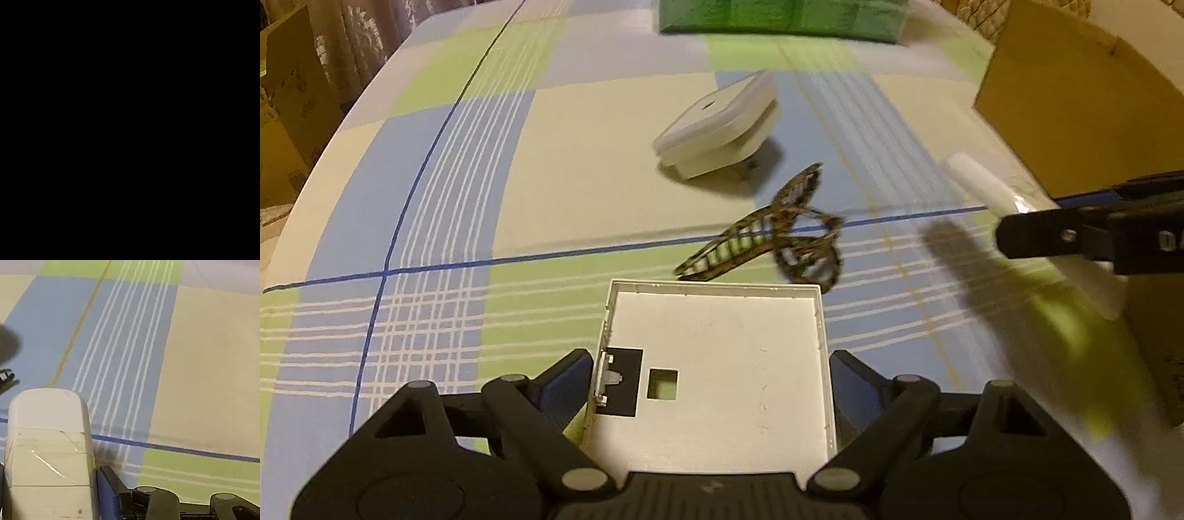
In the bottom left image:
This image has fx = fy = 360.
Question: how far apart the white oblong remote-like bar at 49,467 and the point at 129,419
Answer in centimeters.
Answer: approximately 11.9 cm

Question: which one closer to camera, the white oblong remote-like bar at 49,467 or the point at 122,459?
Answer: the white oblong remote-like bar at 49,467

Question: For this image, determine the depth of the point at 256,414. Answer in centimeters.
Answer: approximately 24.7 cm

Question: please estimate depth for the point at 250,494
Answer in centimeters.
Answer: approximately 21.1 cm

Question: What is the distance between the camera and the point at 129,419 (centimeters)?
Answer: approximately 24.7 cm

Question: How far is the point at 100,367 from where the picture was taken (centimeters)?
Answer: approximately 27.5 cm

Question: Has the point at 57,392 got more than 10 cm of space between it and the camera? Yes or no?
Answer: yes

